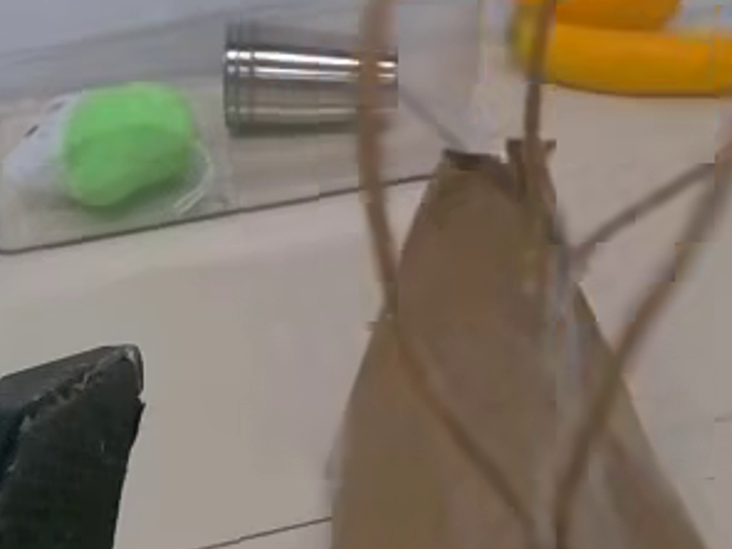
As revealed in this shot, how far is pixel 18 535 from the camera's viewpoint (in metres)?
0.072

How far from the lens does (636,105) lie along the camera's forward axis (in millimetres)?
577

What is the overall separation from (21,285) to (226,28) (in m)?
0.176

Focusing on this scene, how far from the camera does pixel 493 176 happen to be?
24.4 centimetres

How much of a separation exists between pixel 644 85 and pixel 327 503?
36.2 centimetres

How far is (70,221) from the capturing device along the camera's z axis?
0.457m

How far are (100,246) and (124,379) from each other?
0.378 metres

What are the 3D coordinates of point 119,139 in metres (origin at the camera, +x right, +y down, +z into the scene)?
(-0.112, -0.062, 0.454)

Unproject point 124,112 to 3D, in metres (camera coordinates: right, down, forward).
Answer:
(-0.111, -0.075, 0.457)

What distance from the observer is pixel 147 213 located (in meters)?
0.467

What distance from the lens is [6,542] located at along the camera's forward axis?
0.230 feet

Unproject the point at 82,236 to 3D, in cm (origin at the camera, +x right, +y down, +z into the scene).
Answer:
(-13.2, -1.8, 46.1)

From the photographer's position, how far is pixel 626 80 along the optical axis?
576 millimetres

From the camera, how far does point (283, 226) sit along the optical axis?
1.545 feet

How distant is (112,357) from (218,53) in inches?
17.11

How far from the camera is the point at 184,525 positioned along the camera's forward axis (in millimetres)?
318
